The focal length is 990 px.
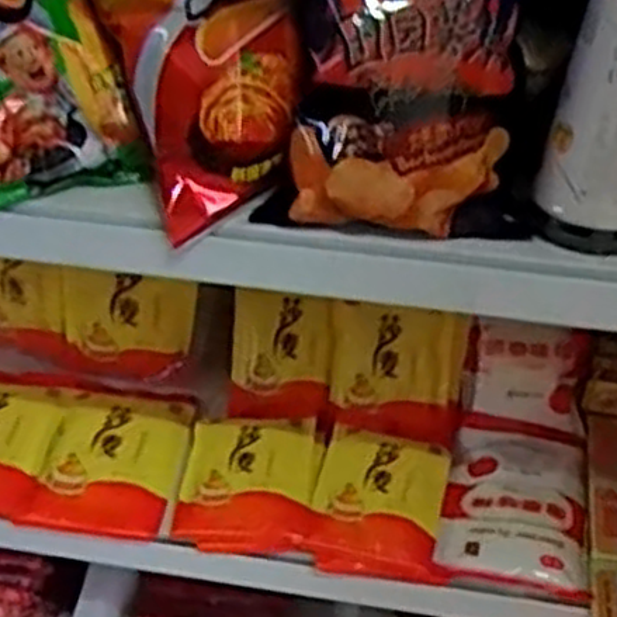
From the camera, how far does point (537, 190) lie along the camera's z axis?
577 millimetres

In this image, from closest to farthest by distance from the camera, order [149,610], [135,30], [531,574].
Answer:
[135,30] < [531,574] < [149,610]

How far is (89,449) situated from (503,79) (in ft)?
1.57

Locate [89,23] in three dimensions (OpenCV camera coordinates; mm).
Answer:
(-127, -164, 585)

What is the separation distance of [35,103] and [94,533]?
35.1 centimetres

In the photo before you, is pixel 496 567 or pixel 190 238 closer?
pixel 190 238

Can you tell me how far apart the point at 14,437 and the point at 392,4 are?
0.51 metres

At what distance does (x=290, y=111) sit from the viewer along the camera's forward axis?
564 mm

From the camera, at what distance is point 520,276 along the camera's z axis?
574mm

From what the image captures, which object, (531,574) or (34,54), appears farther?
(531,574)

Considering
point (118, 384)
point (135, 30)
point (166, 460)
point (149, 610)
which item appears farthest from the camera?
point (149, 610)

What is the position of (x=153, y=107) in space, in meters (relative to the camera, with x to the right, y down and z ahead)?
(-0.090, -0.116, 0.583)

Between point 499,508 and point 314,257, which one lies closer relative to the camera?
point 314,257

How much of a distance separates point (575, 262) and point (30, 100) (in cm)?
33.3

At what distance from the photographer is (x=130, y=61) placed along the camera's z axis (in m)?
0.58

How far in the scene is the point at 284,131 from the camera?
1.879 ft

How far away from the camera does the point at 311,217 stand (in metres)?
0.57

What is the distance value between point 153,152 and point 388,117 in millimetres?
155

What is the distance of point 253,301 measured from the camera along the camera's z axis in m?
0.87

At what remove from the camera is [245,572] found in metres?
0.76

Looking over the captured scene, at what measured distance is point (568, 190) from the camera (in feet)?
1.83

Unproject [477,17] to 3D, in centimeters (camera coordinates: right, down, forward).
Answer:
(8.7, -14.9, 52.9)

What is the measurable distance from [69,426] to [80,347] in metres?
0.09
